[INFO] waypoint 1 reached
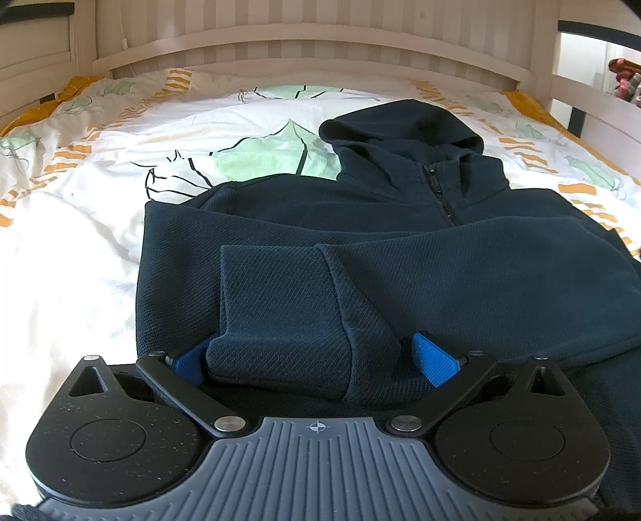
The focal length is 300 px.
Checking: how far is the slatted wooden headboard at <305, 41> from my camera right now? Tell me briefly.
Depth: 832 mm.
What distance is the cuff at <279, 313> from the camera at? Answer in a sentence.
It's roughly 127 mm from the lens.
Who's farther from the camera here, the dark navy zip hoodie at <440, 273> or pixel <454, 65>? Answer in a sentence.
It's pixel <454, 65>.
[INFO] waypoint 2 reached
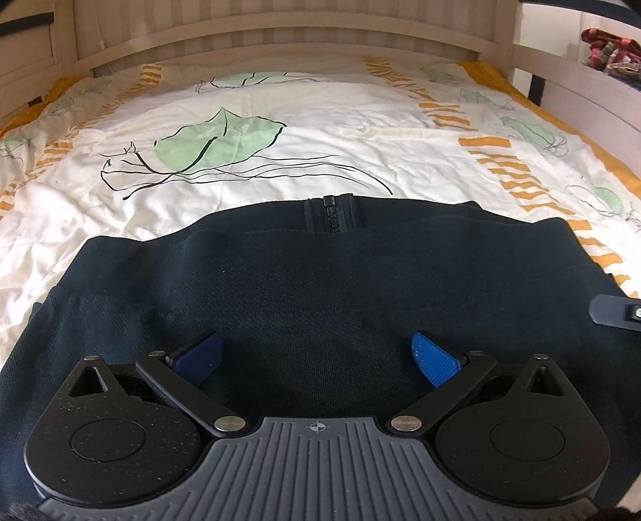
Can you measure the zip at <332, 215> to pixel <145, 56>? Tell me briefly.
approx 1262 mm
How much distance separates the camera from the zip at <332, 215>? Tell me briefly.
Estimated at 175 mm.
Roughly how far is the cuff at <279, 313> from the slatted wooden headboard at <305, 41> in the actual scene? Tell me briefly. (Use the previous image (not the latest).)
Roughly 1083 mm in a straight line.
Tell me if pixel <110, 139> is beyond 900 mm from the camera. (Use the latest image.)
No
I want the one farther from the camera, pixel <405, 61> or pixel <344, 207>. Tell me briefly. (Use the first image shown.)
Looks like pixel <405, 61>.
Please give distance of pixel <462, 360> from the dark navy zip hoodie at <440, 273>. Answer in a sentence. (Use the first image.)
It comes to 74 mm.
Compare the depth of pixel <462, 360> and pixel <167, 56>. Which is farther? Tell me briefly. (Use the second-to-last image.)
Farther: pixel <167, 56>
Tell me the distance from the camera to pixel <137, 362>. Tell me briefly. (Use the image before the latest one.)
82 mm.
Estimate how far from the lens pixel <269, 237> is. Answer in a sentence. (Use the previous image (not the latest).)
The depth is 178 mm.
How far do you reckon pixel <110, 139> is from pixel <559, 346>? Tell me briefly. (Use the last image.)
About 698 mm, straight-line.
